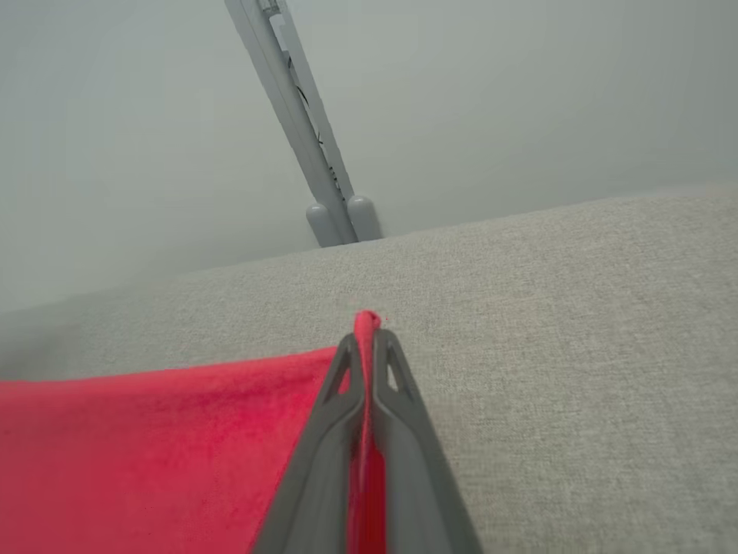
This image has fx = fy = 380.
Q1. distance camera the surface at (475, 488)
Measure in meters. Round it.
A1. I'd estimate 0.13 meters.

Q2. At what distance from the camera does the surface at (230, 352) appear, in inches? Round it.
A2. It's roughly 9 inches from the lens.

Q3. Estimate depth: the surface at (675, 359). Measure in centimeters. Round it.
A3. Estimated at 15 centimeters.

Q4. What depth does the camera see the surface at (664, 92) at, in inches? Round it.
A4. That's 17 inches.

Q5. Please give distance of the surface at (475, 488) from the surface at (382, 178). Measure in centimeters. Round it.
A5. About 49 centimeters.

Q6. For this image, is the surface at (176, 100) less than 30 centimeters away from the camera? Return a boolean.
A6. false

